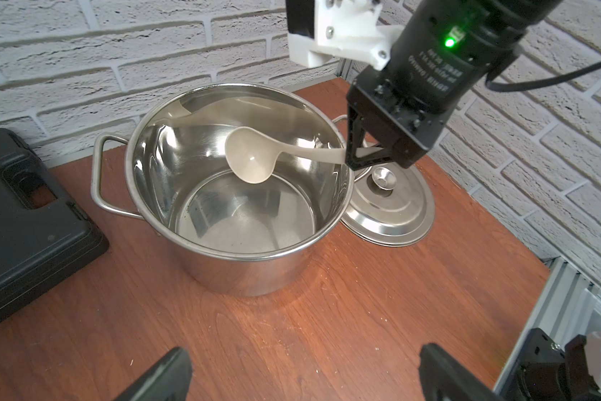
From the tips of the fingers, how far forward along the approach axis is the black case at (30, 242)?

0.185m from the fingertips.

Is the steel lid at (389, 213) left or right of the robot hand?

right

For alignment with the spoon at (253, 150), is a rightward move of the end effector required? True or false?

False

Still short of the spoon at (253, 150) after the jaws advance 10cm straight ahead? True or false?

True

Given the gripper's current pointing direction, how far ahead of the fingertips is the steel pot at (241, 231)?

0.295m or so.

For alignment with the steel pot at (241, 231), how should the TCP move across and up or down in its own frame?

The sideways and vertical offset from the gripper's axis to the steel pot at (241, 231) is 0.111m to the left and 0.121m down.

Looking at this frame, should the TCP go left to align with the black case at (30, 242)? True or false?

True

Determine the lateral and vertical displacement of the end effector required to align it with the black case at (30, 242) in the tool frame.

You'd move 0.334m to the left and 0.071m down.

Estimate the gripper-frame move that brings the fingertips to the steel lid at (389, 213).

It's 0.167m to the right, 0.128m down and 0.374m forward.

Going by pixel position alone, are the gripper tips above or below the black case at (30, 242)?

The gripper tips appear below the black case at (30, 242) in the frame.

